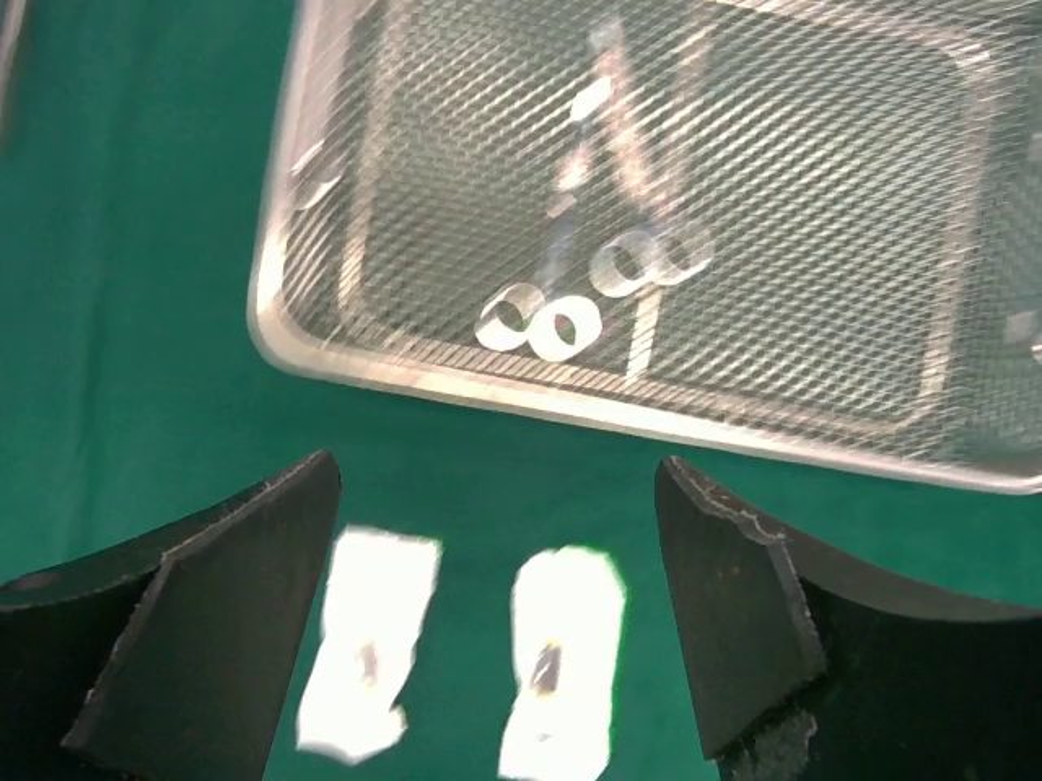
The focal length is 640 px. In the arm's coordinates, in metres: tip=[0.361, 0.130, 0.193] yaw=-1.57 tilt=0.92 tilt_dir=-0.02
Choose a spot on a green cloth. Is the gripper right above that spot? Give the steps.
Green cloth: pixel (142, 405)
Going straight down, the gripper lands at: (499, 445)
Gap right in the picture: about -0.178 m
Gap up in the picture: about 0.017 m
Picture right, in the arm's axes = (cos(yaw), sin(yaw)) = (cos(-1.57), sin(-1.57)) = (0.001, -1.000)
Picture up, in the arm's axes = (-sin(yaw), cos(yaw)) = (1.000, 0.001)
Move = gap right * picture right + gap up * picture up = -0.178 * (0.001, -1.000) + 0.017 * (1.000, 0.001) = (0.017, 0.178) m
Goal = tip + move = (0.361, 0.130) + (0.017, 0.178) = (0.378, 0.308) m
Length of the move = sqrt(0.017^2 + 0.178^2) = 0.179 m
Lined up (within 0.02 m)? 0.179 >= 0.02, so no
